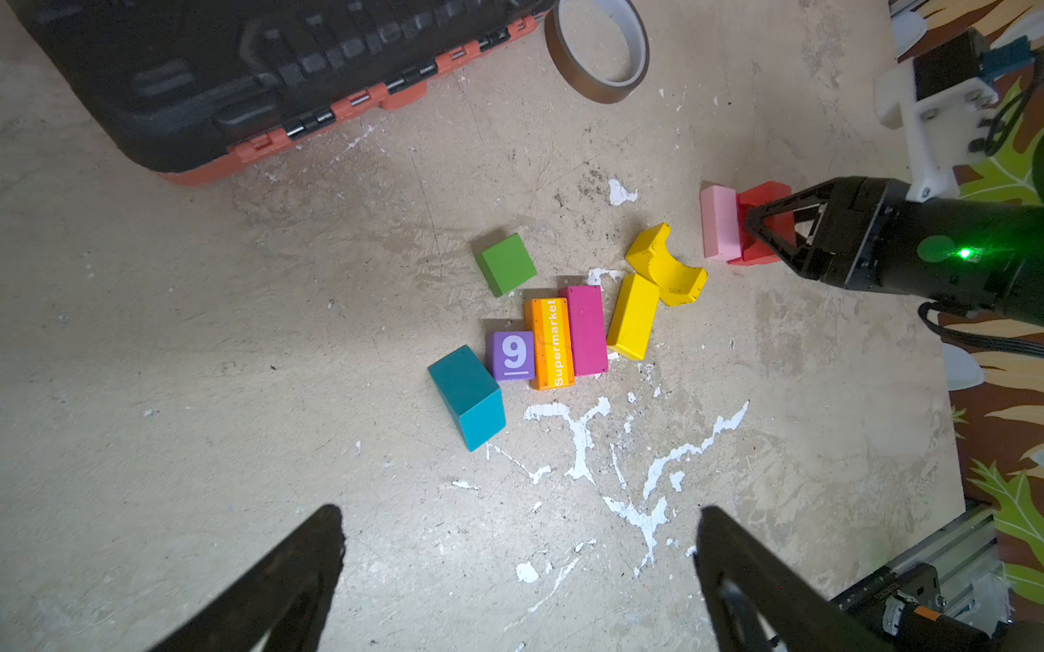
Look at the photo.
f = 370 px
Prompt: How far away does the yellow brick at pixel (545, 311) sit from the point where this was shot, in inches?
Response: Approximately 9.9 in

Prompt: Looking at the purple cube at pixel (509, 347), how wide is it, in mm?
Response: Approximately 32 mm

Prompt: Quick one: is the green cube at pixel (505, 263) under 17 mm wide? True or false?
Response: False

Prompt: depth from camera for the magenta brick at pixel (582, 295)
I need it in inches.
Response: Approximately 10.4 in

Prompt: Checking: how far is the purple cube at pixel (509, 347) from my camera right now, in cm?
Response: Approximately 23.8 cm

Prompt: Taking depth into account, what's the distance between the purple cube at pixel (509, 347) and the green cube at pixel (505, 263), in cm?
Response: Approximately 5.1 cm

